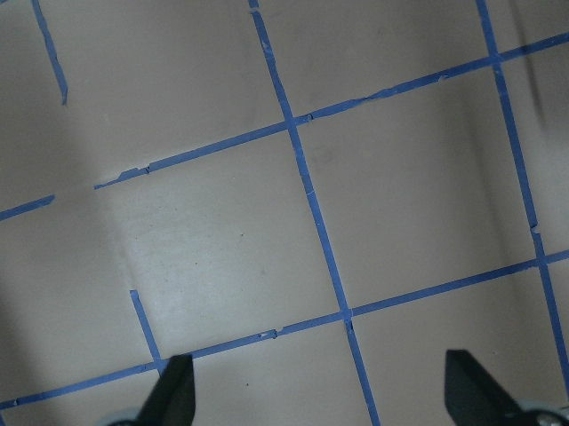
Question: I want to know how far the point at (539, 35) is from the camera. In meters, please. Round it. Digits only.
Answer: 0.45

Question: Depth estimate for the point at (487, 112), please. In meters, please. Round it. Digits only.
Answer: 0.47

Question: What distance separates the point at (273, 210) from the point at (487, 112)? In meters, please. Round it. Digits only.
Answer: 0.27

Question: In this picture, how far from the camera is the point at (401, 280)? In meters, please. Round it. Digits only.
Answer: 0.50

Question: distance camera the point at (429, 90)
In meters, please. Round it. Digits only.
Answer: 0.47

